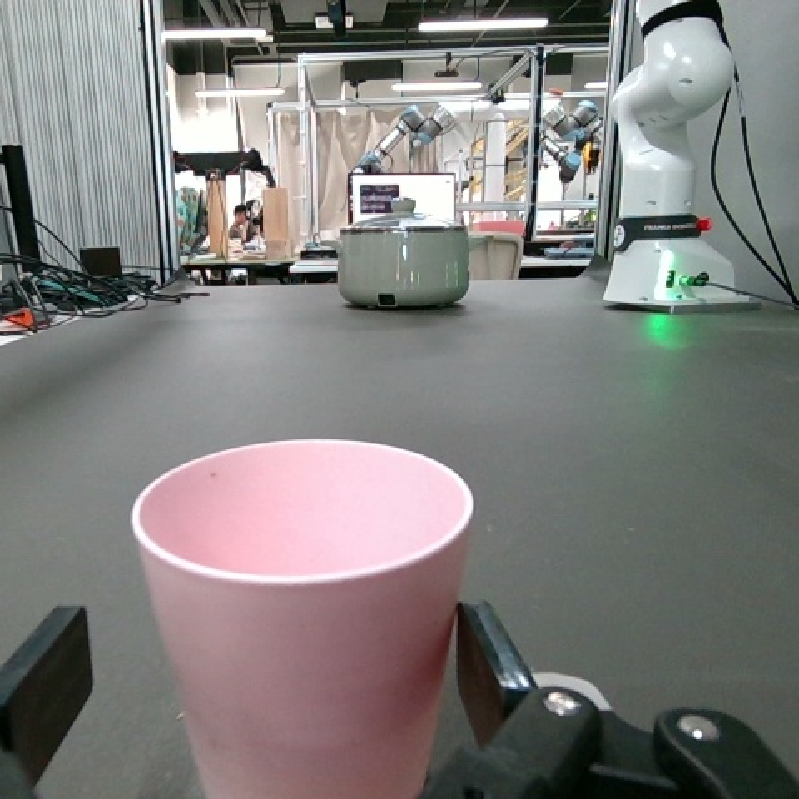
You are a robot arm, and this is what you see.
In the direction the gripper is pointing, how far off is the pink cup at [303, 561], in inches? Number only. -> 0.5
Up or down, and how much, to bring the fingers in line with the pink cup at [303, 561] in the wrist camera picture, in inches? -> 0.8 up
